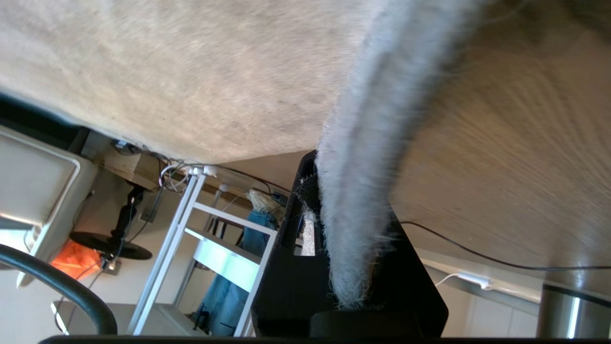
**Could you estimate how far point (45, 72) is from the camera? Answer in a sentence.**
It's roughly 63.0 centimeters from the lens.

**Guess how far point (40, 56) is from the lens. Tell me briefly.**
About 53.0 centimeters.

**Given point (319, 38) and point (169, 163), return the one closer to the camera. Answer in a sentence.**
Point (319, 38) is in front.

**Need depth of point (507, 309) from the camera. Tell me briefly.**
Looks like 260.2 centimeters.

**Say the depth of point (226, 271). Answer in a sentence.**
I'd estimate 148.5 centimeters.

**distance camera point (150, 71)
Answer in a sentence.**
It's 41.5 centimeters away.

